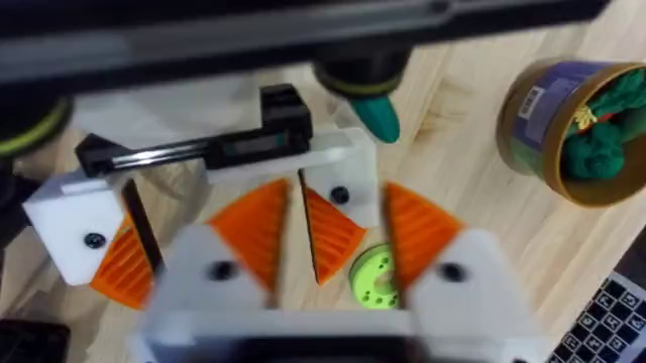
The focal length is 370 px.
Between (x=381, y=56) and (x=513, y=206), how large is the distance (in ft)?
1.509

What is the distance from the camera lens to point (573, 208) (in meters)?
0.497

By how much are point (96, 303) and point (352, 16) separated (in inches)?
17.94

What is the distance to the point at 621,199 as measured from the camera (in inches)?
14.76

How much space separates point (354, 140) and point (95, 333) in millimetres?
399

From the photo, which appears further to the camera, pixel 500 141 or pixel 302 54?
pixel 500 141

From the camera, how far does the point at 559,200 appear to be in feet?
1.593

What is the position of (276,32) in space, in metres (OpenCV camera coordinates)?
(-0.009, -0.025, 0.063)

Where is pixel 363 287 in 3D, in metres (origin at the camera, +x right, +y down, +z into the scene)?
(0.043, 0.135, 0.445)

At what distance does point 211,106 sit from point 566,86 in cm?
33.0

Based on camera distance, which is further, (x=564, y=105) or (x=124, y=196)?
(x=564, y=105)

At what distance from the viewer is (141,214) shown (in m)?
0.218

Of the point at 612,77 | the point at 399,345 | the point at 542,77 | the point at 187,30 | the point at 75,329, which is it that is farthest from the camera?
the point at 75,329

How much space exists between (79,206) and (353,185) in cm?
15.0

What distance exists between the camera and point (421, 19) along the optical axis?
0.226 feet

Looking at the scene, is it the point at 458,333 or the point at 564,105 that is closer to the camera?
the point at 458,333

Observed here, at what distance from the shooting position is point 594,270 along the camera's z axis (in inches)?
21.93

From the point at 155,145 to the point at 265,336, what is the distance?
13.3 cm

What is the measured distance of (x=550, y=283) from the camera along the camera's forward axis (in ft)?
1.795

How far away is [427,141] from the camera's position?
0.409 metres

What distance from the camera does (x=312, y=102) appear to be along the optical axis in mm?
365

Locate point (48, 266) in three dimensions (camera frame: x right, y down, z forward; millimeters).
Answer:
(-284, 93, 376)

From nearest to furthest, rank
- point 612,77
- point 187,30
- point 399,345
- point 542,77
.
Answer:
point 187,30 → point 399,345 → point 612,77 → point 542,77
